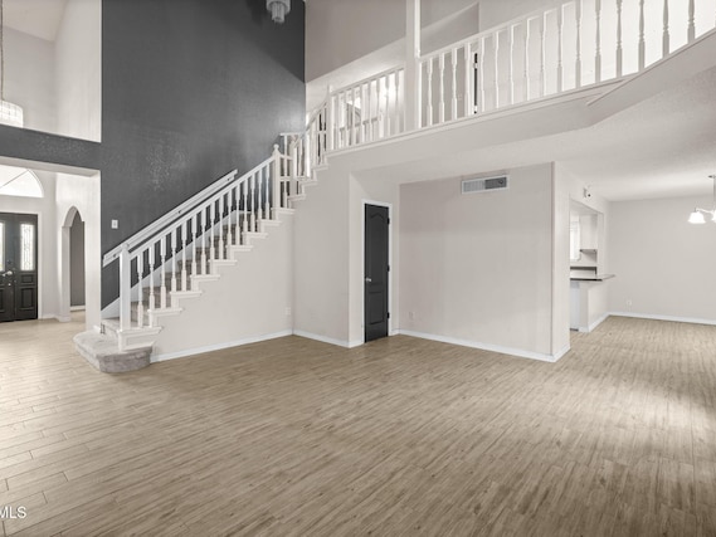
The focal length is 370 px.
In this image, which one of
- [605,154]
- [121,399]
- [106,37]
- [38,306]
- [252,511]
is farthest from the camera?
[38,306]

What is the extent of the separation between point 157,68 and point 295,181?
2.79m

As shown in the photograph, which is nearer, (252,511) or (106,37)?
(252,511)

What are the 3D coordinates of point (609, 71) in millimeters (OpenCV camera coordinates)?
(3818, -3008, 5879)

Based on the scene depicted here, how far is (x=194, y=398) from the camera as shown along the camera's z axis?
354 cm

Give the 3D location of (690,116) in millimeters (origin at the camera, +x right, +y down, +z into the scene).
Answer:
(2657, -1221, 3127)

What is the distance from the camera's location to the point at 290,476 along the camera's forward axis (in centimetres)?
233

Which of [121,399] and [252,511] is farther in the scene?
[121,399]

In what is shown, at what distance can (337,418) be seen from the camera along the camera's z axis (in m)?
3.18

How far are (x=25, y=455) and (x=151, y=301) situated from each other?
2267mm

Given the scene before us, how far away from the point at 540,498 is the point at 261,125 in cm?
733

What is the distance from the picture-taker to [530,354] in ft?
16.8

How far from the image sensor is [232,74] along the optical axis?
690 cm

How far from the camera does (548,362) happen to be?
16.1 feet

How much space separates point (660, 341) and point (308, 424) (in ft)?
20.1

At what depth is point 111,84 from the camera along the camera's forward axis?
535 centimetres

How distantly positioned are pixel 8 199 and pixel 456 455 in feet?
31.0

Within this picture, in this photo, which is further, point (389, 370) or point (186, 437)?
point (389, 370)

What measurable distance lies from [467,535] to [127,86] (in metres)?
6.81

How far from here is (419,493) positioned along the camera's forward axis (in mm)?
2207

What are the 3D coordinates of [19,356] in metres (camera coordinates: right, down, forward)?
(-4.62, 1.20, 4.88)

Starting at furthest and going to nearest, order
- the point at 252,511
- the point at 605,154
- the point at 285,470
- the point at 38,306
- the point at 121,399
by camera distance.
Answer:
the point at 38,306 > the point at 605,154 > the point at 121,399 > the point at 285,470 > the point at 252,511

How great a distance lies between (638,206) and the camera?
8438mm
